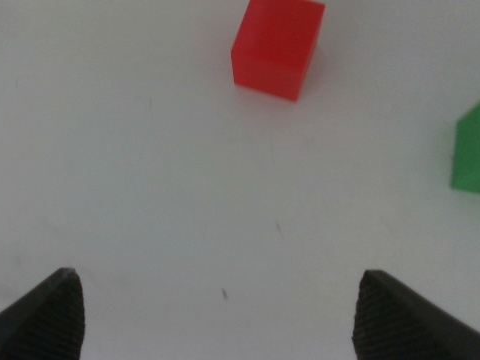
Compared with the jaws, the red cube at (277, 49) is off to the right.
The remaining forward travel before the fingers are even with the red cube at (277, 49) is 21.3 cm.
